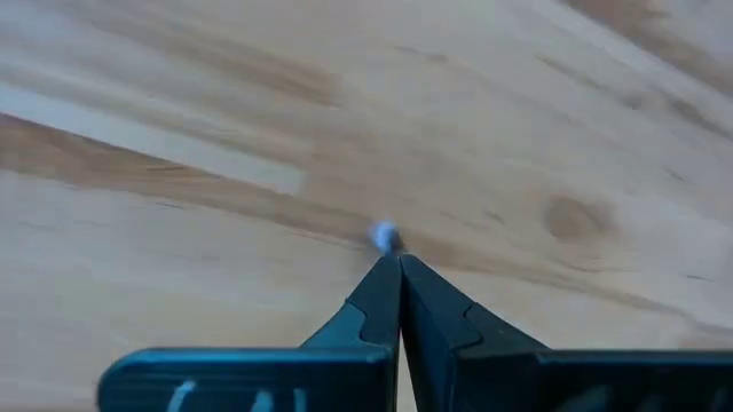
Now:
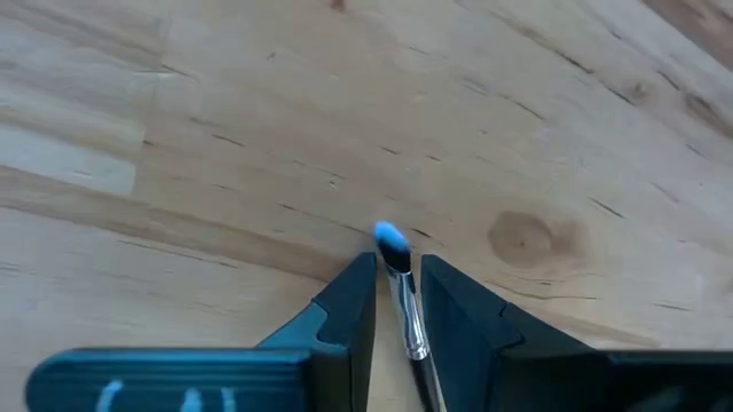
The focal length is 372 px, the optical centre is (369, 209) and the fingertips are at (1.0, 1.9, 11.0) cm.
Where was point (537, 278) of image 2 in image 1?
[585, 254]
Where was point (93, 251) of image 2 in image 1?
[262, 239]
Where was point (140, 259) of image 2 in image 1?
[294, 245]
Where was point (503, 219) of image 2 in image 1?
[553, 202]
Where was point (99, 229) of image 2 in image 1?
[271, 222]
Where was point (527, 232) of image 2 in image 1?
[572, 214]
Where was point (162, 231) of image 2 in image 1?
[314, 222]
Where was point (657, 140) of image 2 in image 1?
[656, 132]
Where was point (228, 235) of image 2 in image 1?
[360, 223]
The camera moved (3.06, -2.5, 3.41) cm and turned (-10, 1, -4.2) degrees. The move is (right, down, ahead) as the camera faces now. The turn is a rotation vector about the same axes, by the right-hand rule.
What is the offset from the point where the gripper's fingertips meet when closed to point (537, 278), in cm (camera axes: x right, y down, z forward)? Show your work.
Match in image 1: (585, 254)
Lens distortion: small
Corrected for the turn = (585, 254) rotated by (10, -1, 4.2) degrees = (573, 204)
Disparity in y = 204 - 278 = -74 px
Pixels from centre = 204 - 209 = -5 px
Depth = (focal length × move down - pixels from centre × move ahead) / disparity = (372 × (-2.5) - (-5) × 3.41) / (-74) = (-930 - (-17.05)) / (-74) = -912.95 / (-74) = 12.3 cm
Right of the camera = (x - centre x) × depth / focal length = (537 - 369) × 12.3 / 372 = 5.6 cm
Down from the camera = (y - centre y) × depth / focal length = (278 - 209) × 12.3 / 372 = 2.3 cm
Offset = (right, down, depth) - fingertips = (5.6, 2.3, 12.3) - (1.0, 1.9, 11.0) = (4.6, 0.4, 1.3) cm
Between the fingers? maybe
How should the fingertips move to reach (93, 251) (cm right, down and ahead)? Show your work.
Match in image 1: (262, 239)
Lens distortion: small
Corrected for the turn = (262, 239) rotated by (10, -1, 4.2) degrees = (255, 166)
Disparity in x = 255 - 93 = 162 px
Pixels from centre = 255 - 369 = -114 px
Depth = (focal length × move right - pixels from centre × move ahead) / disparity = (372 × 3.06 - (-114) × 3.41) / 162 = (1138.32 - (-388.74)) / 162 = 1527.06 / 162 = 9.4 cm
Right of the camera = (x - centre x) × depth / focal length = (93 - 369) × 9.4 / 372 = -7.0 cm
Down from the camera = (y - centre y) × depth / focal length = (251 - 209) × 9.4 / 372 = 1.1 cm
Offset = (right, down, depth) - fingertips = (-7.0, 1.1, 9.4) - (1.0, 1.9, 11.0) = (-8.0, -0.8, -1.6) cm
Between the fingers? no
